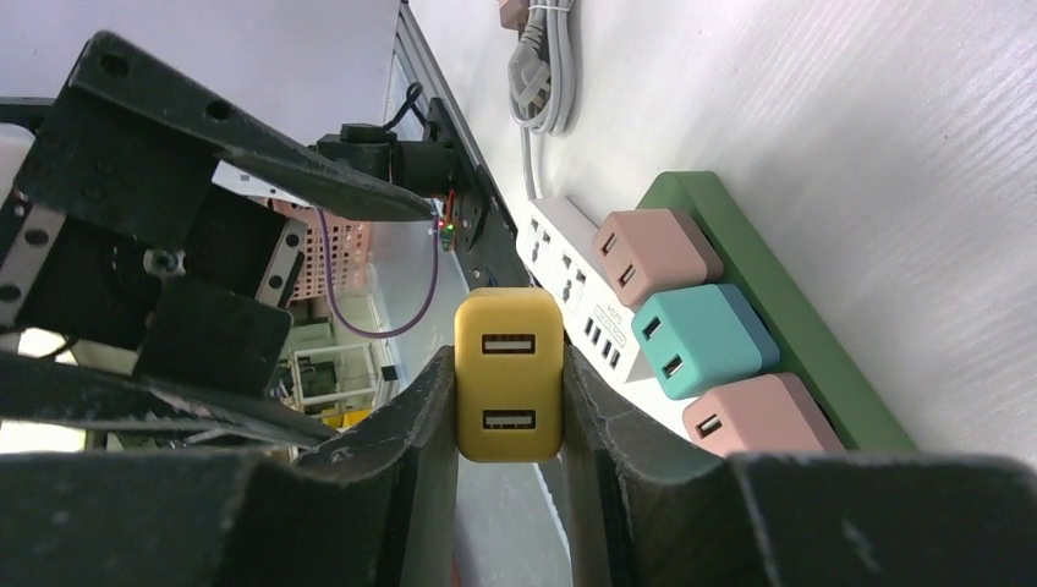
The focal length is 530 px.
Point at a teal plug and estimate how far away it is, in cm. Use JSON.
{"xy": [700, 330], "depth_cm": 20.5}
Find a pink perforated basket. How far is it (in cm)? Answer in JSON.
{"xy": [347, 232], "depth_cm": 98.5}
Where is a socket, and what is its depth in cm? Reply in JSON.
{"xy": [555, 232], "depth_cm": 36.2}
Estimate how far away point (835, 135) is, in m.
0.217
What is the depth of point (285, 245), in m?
0.231
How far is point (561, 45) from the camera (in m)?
0.370
